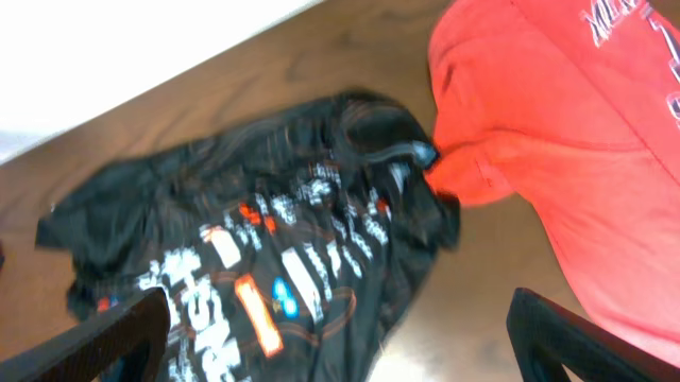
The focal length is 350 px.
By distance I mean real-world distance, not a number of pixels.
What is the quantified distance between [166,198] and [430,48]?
1.434 feet

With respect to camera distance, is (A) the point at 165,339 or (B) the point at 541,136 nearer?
(A) the point at 165,339

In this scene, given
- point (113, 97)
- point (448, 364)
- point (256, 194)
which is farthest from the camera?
point (113, 97)

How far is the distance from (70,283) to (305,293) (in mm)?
367

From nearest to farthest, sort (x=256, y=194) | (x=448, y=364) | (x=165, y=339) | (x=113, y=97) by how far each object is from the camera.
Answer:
1. (x=165, y=339)
2. (x=448, y=364)
3. (x=256, y=194)
4. (x=113, y=97)

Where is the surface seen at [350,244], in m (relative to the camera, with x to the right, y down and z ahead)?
(0.017, 0.072, 0.451)

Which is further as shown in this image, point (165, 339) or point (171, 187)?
point (171, 187)

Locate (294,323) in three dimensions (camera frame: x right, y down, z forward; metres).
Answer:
(-0.056, 0.177, 0.456)

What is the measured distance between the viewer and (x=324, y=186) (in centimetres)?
46.1

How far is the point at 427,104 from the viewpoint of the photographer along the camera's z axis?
1.571 feet

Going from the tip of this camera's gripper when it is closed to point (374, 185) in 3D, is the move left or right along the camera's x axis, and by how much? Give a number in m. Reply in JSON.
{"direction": "right", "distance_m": 0.049}

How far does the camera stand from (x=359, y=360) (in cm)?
43.2

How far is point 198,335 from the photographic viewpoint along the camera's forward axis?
18.41 inches

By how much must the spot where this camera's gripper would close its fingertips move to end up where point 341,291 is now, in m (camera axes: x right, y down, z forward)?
(0.006, 0.098, 0.353)

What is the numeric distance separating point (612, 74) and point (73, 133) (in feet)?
2.614

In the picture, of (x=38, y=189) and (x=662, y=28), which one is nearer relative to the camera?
(x=662, y=28)

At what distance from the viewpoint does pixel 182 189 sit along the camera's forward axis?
0.505 meters

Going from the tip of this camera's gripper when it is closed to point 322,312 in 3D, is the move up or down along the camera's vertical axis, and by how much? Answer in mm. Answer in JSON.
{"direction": "down", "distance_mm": 126}

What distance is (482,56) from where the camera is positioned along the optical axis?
0.464 meters

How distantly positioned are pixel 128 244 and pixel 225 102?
0.832 feet

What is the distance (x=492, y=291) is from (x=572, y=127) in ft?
0.767

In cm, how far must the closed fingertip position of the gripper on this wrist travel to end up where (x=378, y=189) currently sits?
35.6

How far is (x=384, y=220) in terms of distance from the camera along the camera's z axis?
1.444 ft

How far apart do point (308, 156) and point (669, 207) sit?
1.473 ft

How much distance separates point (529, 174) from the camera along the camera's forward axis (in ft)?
1.439

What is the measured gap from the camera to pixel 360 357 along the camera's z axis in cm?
43.2

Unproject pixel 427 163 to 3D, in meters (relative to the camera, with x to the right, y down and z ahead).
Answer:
(0.116, -0.033, 0.442)
